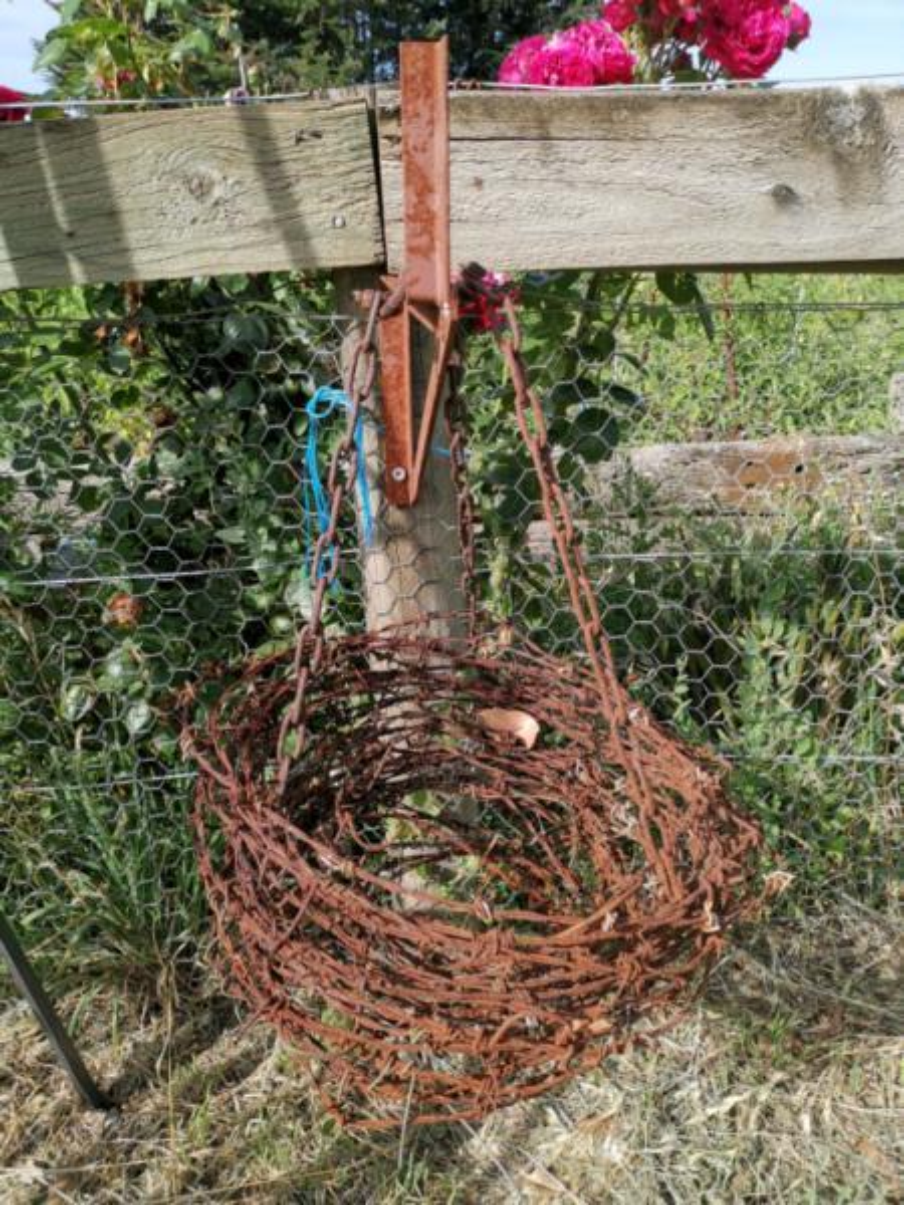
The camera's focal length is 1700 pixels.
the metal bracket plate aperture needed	0.05 m
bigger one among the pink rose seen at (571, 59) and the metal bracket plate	The metal bracket plate
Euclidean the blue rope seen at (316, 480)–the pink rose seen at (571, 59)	0.46 m
